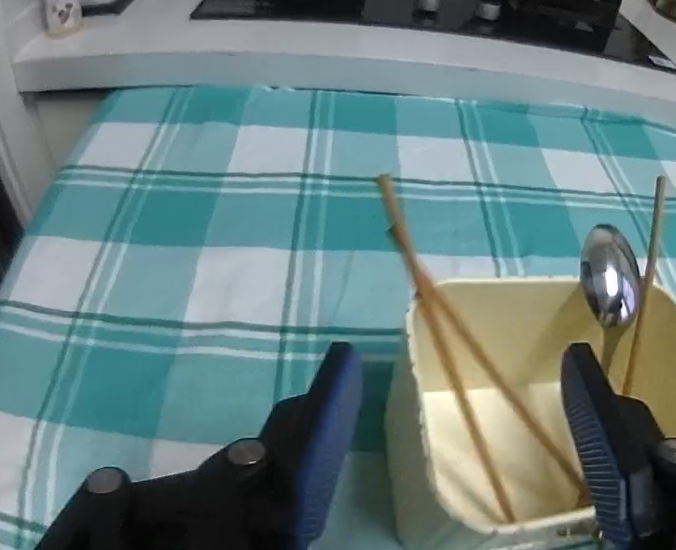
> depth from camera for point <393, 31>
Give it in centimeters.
about 58.8 cm
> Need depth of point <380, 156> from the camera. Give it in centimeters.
about 49.9 cm
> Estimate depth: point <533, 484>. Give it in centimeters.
about 29.0 cm
